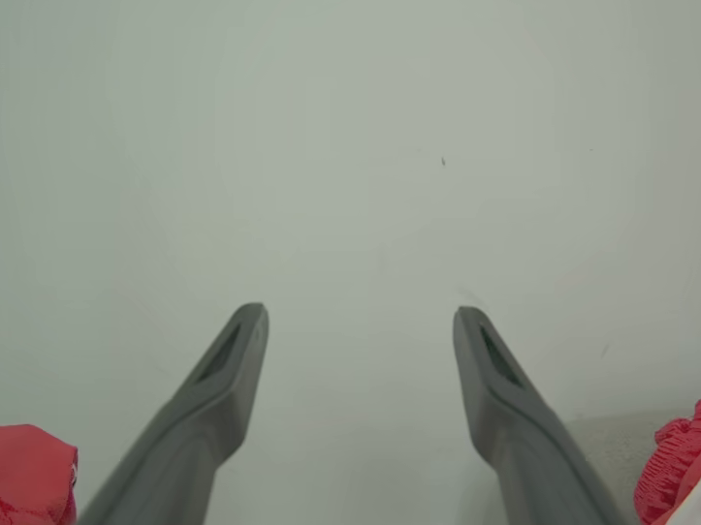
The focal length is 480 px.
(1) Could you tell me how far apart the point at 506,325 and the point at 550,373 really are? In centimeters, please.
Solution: ~8.7cm
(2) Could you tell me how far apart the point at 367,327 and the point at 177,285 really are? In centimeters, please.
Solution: ~24.8cm
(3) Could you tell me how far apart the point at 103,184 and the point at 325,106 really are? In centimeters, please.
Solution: ~28.9cm
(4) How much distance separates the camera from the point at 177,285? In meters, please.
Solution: The point at 177,285 sits about 0.612m away.
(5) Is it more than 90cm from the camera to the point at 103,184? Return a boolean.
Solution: false
